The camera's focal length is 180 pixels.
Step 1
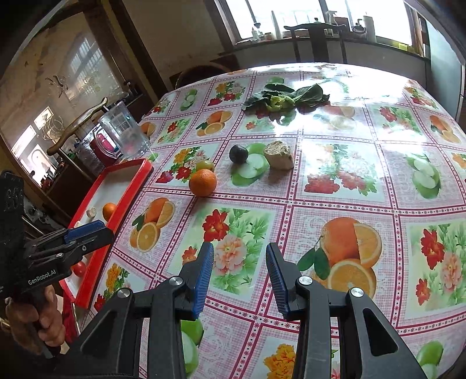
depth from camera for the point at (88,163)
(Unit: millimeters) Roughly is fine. The depth is 618 millimetres.
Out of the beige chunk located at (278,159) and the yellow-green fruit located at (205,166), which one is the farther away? The yellow-green fruit, by depth.
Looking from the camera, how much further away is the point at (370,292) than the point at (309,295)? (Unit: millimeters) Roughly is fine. My estimate is 40 millimetres.
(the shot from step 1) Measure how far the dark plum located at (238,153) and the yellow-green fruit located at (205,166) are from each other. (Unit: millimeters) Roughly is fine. It comes to 48 millimetres.
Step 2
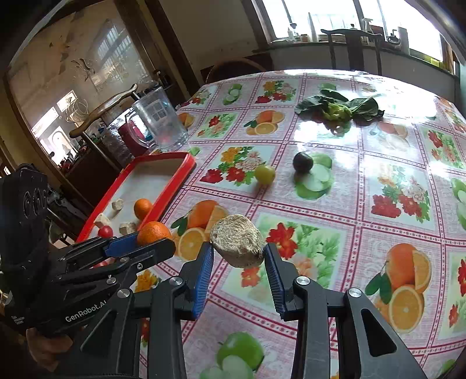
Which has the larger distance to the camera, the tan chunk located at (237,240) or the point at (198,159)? The point at (198,159) is further away.
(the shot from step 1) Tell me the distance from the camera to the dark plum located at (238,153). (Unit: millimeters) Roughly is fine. I'd estimate 241 millimetres.
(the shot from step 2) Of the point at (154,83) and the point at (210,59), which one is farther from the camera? My answer is the point at (210,59).
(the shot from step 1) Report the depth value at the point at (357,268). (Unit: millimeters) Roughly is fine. The point at (357,268) sits about 124 millimetres away.
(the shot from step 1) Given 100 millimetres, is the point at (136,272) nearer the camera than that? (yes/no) No
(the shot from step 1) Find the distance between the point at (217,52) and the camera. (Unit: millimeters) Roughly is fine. It's roughly 1220 millimetres from the lens.
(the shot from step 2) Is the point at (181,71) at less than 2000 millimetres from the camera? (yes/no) Yes
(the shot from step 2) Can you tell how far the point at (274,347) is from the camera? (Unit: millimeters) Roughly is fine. About 112 millimetres.
